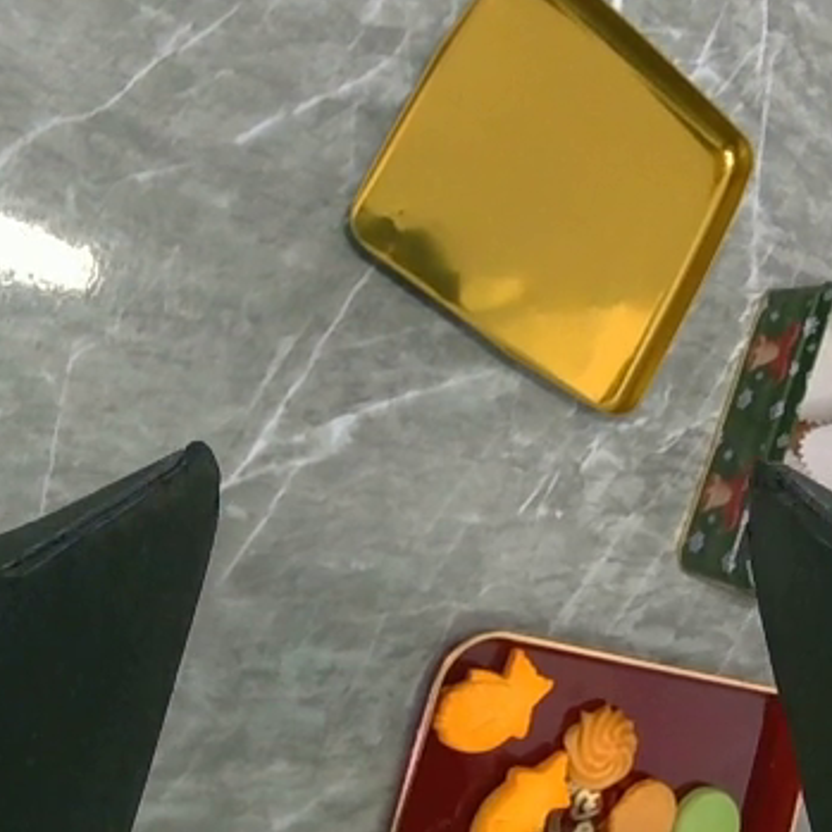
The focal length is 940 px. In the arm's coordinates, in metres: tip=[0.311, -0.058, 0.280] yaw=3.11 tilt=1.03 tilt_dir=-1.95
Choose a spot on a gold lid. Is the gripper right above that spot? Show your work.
Gold lid: pixel (551, 175)
Where the gripper would land: (182, 437)
Error right in the picture ≈ 0.169 m
Error up in the picture ≈ 0.129 m
Picture right, in the arm's axes = (cos(yaw), sin(yaw)) = (cos(3.11), sin(3.11)) = (-1.000, 0.032)
Picture up, in the arm's axes = (-sin(yaw), cos(yaw)) = (-0.032, -1.000)
Move = error right · picture right + error up · picture up = 0.169 · (-1.000, 0.032) + 0.129 · (-0.032, -1.000) = (-0.173, -0.124) m
Target = tip + move = (0.311, -0.058) + (-0.173, -0.124) = (0.138, -0.182) m
Length of the move = √((-0.173)² + (-0.124)²) = 0.213 m
Lined up (within 0.02 m)? 0.213 ≥ 0.02, so no
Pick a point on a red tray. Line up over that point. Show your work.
Red tray: pixel (413, 814)
Where the gripper would land: (182, 437)
Error right in the picture ≈ 0.105 m
Error up in the picture ≈ -0.172 m
Picture right, in the arm's axes = (cos(yaw), sin(yaw)) = (cos(3.11), sin(3.11)) = (-1.000, 0.032)
Picture up, in the arm's axes = (-sin(yaw), cos(yaw)) = (-0.032, -1.000)
Move = error right · picture right + error up · picture up = 0.105 · (-1.000, 0.032) + (-0.172) · (-0.032, -1.000) = (-0.099, 0.175) m
Target = tip + move = (0.311, -0.058) + (-0.099, 0.175) = (0.212, 0.117) m
Length of the move = √((-0.099)² + 0.175²) = 0.201 m
Lined up to begin with (within 0.02 m)? 0.201 ≥ 0.02, so no
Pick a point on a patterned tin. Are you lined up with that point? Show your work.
Patterned tin: pixel (735, 468)
Where the gripper would land: (182, 437)
Error right in the picture ≈ 0.272 m
Error up in the picture ≈ -0.015 m
Picture right, in the arm's axes = (cos(yaw), sin(yaw)) = (cos(3.11), sin(3.11)) = (-1.000, 0.032)
Picture up, in the arm's axes = (-sin(yaw), cos(yaw)) = (-0.032, -1.000)
Move = error right · picture right + error up · picture up = 0.272 · (-1.000, 0.032) + (-0.015) · (-0.032, -1.000) = (-0.272, 0.024) m
Target = tip + move = (0.311, -0.058) + (-0.272, 0.024) = (0.039, -0.034) m
Length of the move = √((-0.272)² + 0.024²) = 0.273 m
Lined up (within 0.02 m)? 0.273 ≥ 0.02, so no
